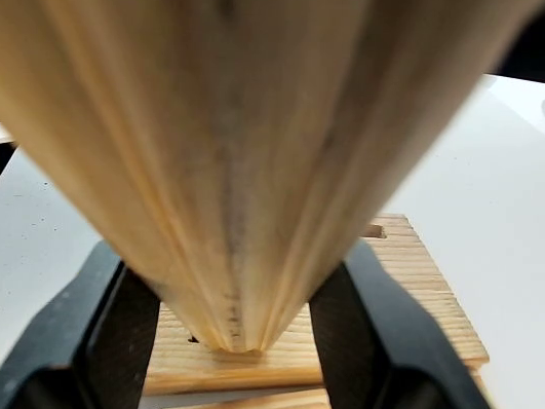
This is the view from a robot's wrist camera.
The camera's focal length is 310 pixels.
Input: i need the depth for the point at 47,213
No need to be exact.
Output: Roughly 24 cm
Input: Estimate the camera's range to the point at 325,30. No need to be exact.
Output: Roughly 3 cm
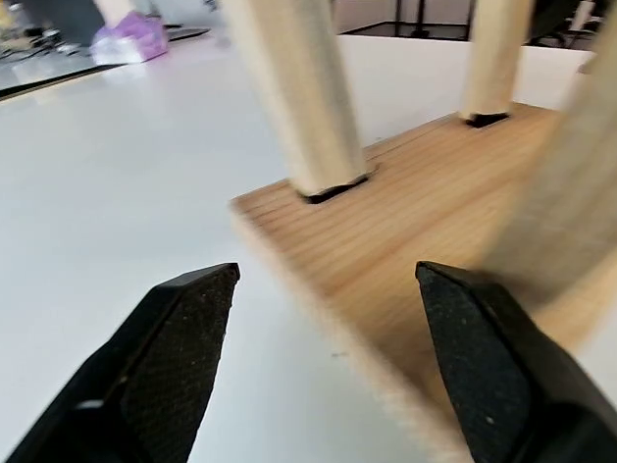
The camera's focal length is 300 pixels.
Input: i need the depth for the point at 188,419
No need to be exact.
Output: Roughly 7 cm
Input: Estimate the camera's range to the point at 194,317. No need to be exact.
Output: Roughly 7 cm
